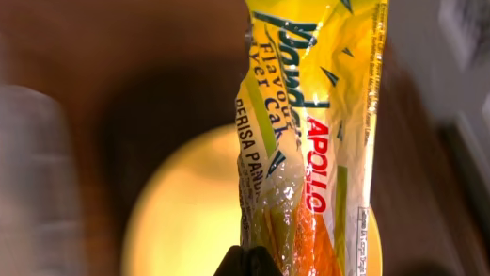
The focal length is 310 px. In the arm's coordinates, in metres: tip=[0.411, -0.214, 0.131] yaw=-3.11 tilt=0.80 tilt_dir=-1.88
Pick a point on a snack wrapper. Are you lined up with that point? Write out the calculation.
Snack wrapper: at (308, 96)
Going straight down, the gripper lands at: (241, 261)
Offset right in the picture ≈ 0.018 m
Offset up in the picture ≈ 0.052 m
Picture right, in the arm's axes = (cos(yaw), sin(yaw)) = (cos(-3.11), sin(-3.11)) = (-1.000, -0.032)
Picture up, in the arm's axes = (-sin(yaw), cos(yaw)) = (0.032, -1.000)
Move = offset right × picture right + offset up × picture up = 0.018 × (-1.000, -0.032) + 0.052 × (0.032, -1.000) = (-0.016, -0.053) m
Goal = tip + move = (0.411, -0.214) + (-0.016, -0.053) = (0.395, -0.267) m
Length of the move = √((-0.016)² + (-0.053)²) = 0.055 m
Lined up (within 0.02 m)? 0.055 ≥ 0.02, so no
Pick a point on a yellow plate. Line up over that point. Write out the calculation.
Yellow plate: at (183, 223)
Going straight down, the gripper lands at: (241, 261)
Offset right in the picture ≈ 0.000 m
Offset up in the picture ≈ 0.018 m
Picture right, in the arm's axes = (cos(yaw), sin(yaw)) = (cos(-3.11), sin(-3.11)) = (-1.000, -0.032)
Picture up, in the arm's axes = (-sin(yaw), cos(yaw)) = (0.032, -1.000)
Move = offset right × picture right + offset up × picture up = 0.000 × (-1.000, -0.032) + 0.018 × (0.032, -1.000) = (0.001, -0.018) m
Goal = tip + move = (0.411, -0.214) + (0.001, -0.018) = (0.412, -0.232) m
Length of the move = √(0.001² + (-0.018)²) = 0.018 m
Lined up before moving (within 0.02 m)? 0.018 < 0.02, so yes
